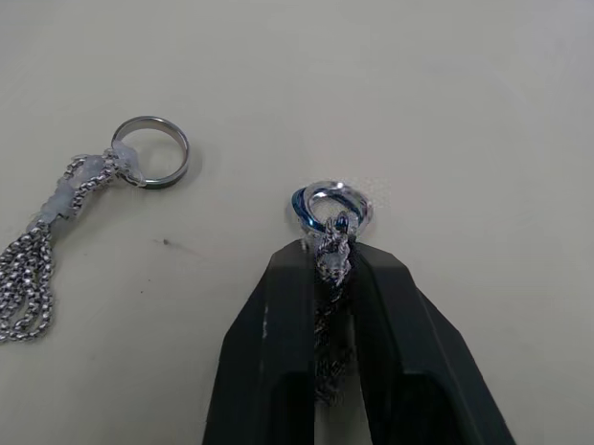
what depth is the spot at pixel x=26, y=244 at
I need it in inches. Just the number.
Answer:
3.6
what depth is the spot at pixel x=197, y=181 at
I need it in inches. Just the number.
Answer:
4.3
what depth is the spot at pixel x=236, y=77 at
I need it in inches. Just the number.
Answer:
5.3
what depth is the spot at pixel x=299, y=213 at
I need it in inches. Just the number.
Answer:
4.1
